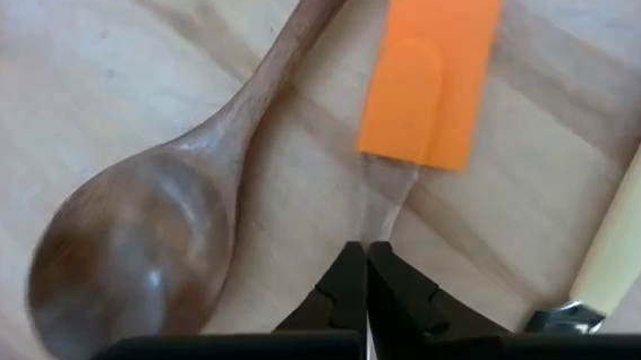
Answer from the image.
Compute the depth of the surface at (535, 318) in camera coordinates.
4.0 inches or so.
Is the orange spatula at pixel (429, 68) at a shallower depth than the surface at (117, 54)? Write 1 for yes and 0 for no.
1
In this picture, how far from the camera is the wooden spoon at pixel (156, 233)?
Somewhere near 4.0 inches.
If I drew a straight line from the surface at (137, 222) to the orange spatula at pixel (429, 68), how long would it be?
I get 3.5 inches.
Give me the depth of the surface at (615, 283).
Roughly 3.7 inches from the viewpoint.
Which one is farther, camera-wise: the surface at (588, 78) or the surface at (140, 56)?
The more distant is the surface at (140, 56).
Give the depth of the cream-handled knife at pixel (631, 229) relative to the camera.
Around 3.6 inches.
